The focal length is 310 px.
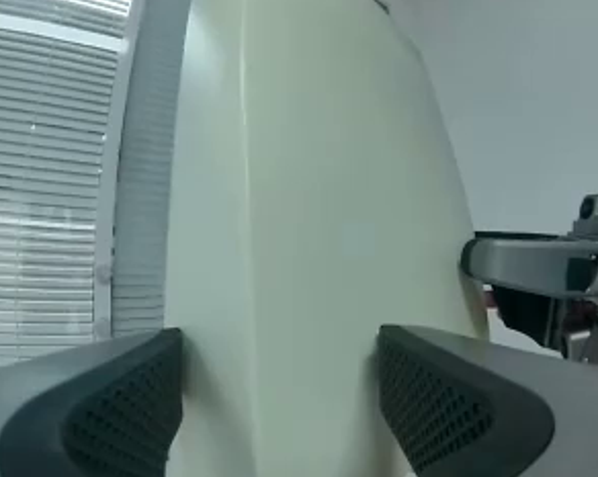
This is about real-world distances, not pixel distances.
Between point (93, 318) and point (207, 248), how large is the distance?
0.642 meters

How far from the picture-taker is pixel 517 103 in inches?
45.68

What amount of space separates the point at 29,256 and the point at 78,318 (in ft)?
0.525

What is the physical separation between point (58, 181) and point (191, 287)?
651 millimetres

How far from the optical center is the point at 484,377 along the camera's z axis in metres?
0.057

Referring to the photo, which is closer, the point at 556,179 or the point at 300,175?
the point at 300,175

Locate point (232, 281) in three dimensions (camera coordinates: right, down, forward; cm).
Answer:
(-1.7, 1.1, 7.8)

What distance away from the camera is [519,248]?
6.47 inches

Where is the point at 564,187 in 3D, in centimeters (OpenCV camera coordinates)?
(107.5, -16.5, 103.9)

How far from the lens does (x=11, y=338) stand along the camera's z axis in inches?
18.57

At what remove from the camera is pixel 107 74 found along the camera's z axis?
578mm

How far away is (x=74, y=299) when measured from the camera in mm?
552

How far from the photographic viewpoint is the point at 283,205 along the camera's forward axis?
3.39 inches

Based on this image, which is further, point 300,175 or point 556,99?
point 556,99

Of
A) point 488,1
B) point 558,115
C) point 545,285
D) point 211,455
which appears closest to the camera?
point 211,455

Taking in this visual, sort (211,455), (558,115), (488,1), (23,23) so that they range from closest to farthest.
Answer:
(211,455), (23,23), (558,115), (488,1)

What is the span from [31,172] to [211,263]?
674 mm

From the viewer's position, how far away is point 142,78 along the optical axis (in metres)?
0.629

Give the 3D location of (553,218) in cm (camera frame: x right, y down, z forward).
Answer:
(101.7, -4.6, 105.7)

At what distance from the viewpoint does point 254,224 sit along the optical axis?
0.078m

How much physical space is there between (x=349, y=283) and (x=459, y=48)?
5.836ft

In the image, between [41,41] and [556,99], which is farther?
[556,99]

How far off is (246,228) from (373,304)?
0.184ft
